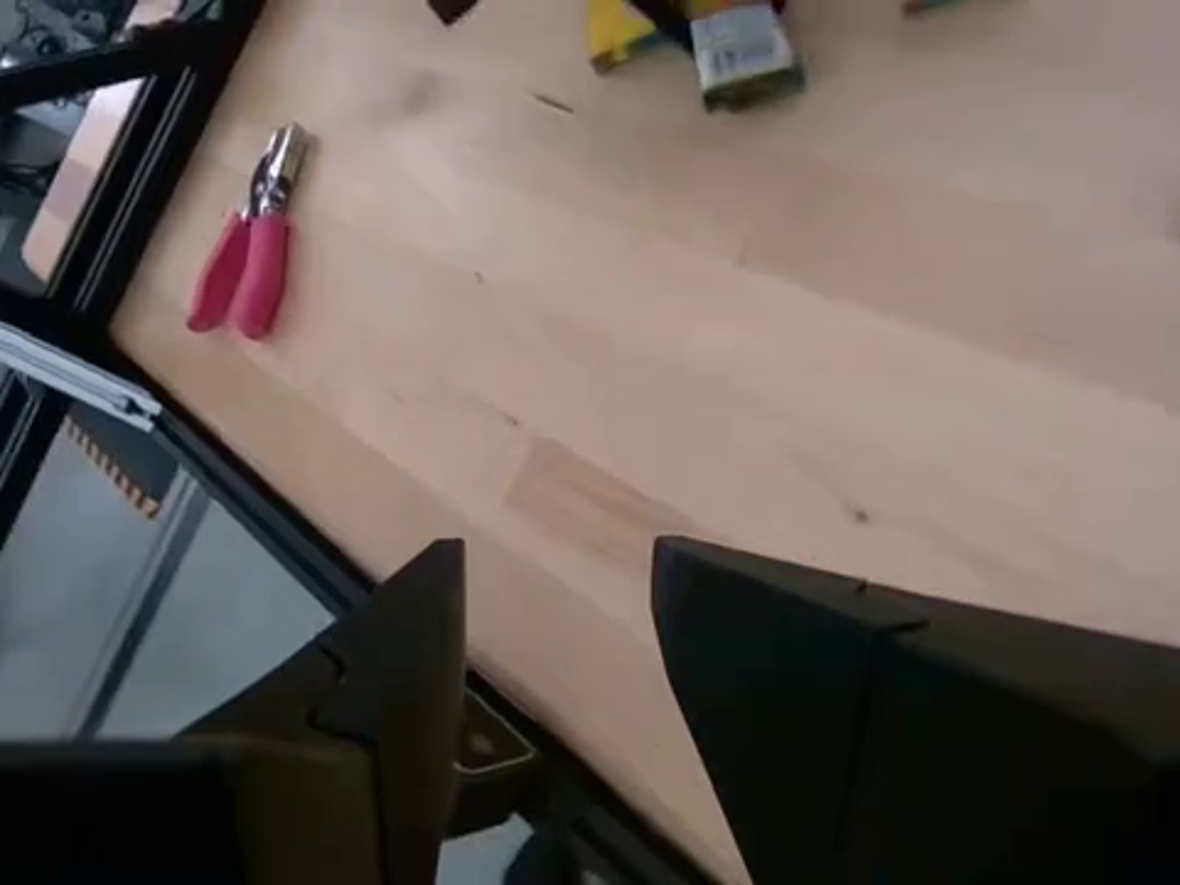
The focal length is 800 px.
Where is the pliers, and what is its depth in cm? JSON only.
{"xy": [242, 279], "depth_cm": 48.2}
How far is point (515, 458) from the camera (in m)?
0.35
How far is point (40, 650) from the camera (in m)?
2.12
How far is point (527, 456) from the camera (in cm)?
34.2
